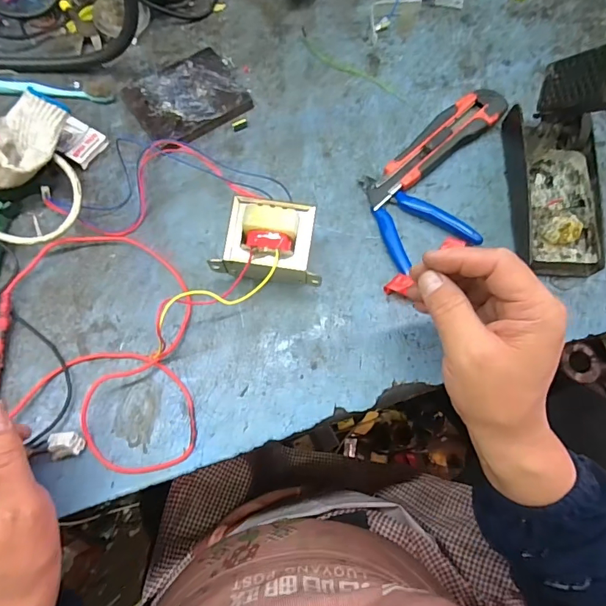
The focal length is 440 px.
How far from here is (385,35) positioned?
50.3 cm

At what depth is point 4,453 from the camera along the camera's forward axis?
260 millimetres

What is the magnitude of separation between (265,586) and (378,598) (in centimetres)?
7.8

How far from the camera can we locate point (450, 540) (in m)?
0.49

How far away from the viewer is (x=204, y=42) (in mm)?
494

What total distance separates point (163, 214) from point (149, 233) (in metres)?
0.02

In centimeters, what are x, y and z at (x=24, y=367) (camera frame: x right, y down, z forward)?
(-23.3, 5.5, 36.7)

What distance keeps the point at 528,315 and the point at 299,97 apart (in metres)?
0.33

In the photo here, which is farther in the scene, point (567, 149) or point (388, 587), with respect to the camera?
point (567, 149)

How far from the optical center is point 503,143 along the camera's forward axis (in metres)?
0.46

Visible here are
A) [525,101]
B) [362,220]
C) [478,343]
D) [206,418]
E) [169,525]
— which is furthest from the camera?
[169,525]

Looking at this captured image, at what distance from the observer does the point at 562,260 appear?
408 mm

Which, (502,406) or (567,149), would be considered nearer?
(502,406)

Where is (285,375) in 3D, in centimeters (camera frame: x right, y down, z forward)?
(-1.5, 6.1, 36.8)

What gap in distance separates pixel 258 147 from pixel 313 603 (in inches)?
15.42

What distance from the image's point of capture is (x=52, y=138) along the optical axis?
0.39 m

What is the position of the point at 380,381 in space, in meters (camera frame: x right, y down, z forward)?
(0.065, 0.067, 0.367)

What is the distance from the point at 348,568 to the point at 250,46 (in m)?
0.51

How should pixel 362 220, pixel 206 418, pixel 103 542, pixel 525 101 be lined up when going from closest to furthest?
1. pixel 206 418
2. pixel 362 220
3. pixel 525 101
4. pixel 103 542

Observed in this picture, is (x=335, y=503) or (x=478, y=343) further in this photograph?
(x=335, y=503)

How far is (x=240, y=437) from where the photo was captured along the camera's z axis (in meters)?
0.35

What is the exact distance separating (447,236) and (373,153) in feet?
0.37

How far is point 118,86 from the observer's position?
46.6 centimetres
